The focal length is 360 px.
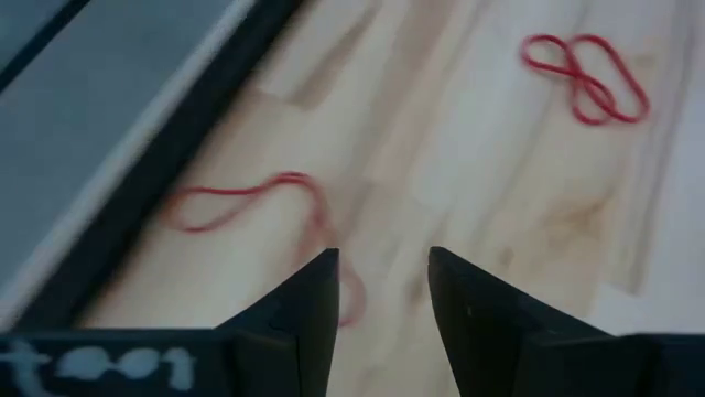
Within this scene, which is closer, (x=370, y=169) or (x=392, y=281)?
(x=392, y=281)

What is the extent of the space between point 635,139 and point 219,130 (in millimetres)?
243

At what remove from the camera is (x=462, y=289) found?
0.081 metres

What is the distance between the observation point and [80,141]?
217 mm

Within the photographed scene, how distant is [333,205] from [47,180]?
0.173 m

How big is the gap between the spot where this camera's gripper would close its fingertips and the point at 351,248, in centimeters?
7.9

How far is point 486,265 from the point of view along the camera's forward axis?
0.183 meters

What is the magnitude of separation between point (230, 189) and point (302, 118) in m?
0.059

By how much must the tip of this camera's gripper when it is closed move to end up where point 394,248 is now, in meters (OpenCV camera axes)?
(0.011, 0.005, 0.078)

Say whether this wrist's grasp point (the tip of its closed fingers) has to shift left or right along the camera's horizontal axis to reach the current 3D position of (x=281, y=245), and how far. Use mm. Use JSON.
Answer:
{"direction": "left", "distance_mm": 49}

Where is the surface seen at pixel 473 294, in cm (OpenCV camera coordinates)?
(2.5, 2.0, 7.6)

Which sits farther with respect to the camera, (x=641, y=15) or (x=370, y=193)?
(x=641, y=15)

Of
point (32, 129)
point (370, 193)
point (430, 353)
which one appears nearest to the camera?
point (430, 353)

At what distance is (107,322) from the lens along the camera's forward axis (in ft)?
0.588

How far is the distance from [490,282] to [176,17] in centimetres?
27.7

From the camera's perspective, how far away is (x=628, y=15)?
234 millimetres

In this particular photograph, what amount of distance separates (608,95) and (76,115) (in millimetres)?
331

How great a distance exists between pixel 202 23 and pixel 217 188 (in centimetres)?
12.6

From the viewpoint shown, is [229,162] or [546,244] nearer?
[546,244]

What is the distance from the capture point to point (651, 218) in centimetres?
18.8

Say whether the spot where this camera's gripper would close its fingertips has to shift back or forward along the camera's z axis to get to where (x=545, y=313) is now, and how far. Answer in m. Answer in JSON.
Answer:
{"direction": "back", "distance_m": 0.043}

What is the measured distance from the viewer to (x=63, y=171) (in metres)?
0.212

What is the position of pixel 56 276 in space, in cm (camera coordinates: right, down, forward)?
(-14.5, 3.6, 17.1)

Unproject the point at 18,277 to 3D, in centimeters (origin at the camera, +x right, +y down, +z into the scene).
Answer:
(-16.9, 3.8, 17.8)

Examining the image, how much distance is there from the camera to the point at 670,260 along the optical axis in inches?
7.09

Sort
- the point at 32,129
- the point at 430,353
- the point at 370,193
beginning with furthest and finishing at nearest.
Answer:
the point at 32,129, the point at 370,193, the point at 430,353

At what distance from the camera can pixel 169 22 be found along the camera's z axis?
0.251 m
